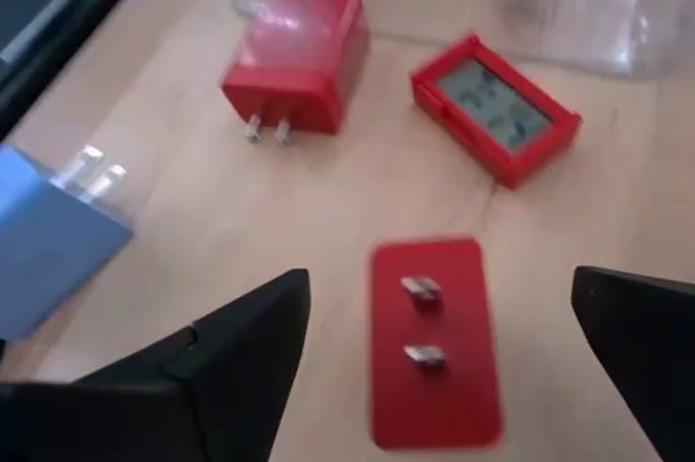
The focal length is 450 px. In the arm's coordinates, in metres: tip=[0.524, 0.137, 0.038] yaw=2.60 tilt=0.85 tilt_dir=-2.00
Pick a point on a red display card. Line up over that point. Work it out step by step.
Red display card: pixel (497, 107)
Where the gripper would land: (449, 289)
Gap right in the picture ~ 0.021 m
Gap up in the picture ~ 0.084 m
Picture right, in the arm's axes = (cos(yaw), sin(yaw)) = (cos(2.60), sin(2.60)) = (-0.857, 0.516)
Picture up, in the arm's axes = (-sin(yaw), cos(yaw)) = (-0.516, -0.857)
Move = gap right * picture right + gap up * picture up = 0.021 * (-0.857, 0.516) + 0.084 * (-0.516, -0.857) = (-0.061, -0.061) m
Goal = tip + move = (0.524, 0.137) + (-0.061, -0.061) = (0.463, 0.076) m
Distance to move = sqrt((-0.061)**2 + (-0.061)**2) = 0.086 m
Lined up before the move (within 0.02 m)? 0.086 >= 0.02, so no
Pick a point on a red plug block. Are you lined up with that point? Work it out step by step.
Red plug block: pixel (432, 338)
Where the gripper would land: (449, 289)
Gap right in the picture ~ -0.003 m
Gap up in the picture ~ -0.014 m
Picture right, in the arm's axes = (cos(yaw), sin(yaw)) = (cos(2.60), sin(2.60)) = (-0.857, 0.516)
Picture up, in the arm's axes = (-sin(yaw), cos(yaw)) = (-0.516, -0.857)
Move = gap right * picture right + gap up * picture up = -0.003 * (-0.857, 0.516) + (-0.014) * (-0.516, -0.857) = (0.010, 0.010) m
Goal = tip + move = (0.524, 0.137) + (0.010, 0.010) = (0.534, 0.147) m
Distance to move = sqrt(0.010**2 + 0.010**2) = 0.014 m
Lined up (within 0.02 m)? 0.014 < 0.02, so yes
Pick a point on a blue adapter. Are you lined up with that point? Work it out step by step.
Blue adapter: pixel (36, 235)
Where the gripper would land: (449, 289)
Gap right in the picture ~ -0.137 m
Gap up in the picture ~ 0.027 m
Picture right, in the arm's axes = (cos(yaw), sin(yaw)) = (cos(2.60), sin(2.60)) = (-0.857, 0.516)
Picture up, in the arm's axes = (-sin(yaw), cos(yaw)) = (-0.516, -0.857)
Move = gap right * picture right + gap up * picture up = -0.137 * (-0.857, 0.516) + 0.027 * (-0.516, -0.857) = (0.103, -0.094) m
Goal = tip + move = (0.524, 0.137) + (0.103, -0.094) = (0.627, 0.043) m
Distance to move = sqrt(0.103**2 + (-0.094)**2) = 0.139 m
Lined up (within 0.02 m)? 0.139 >= 0.02, so no
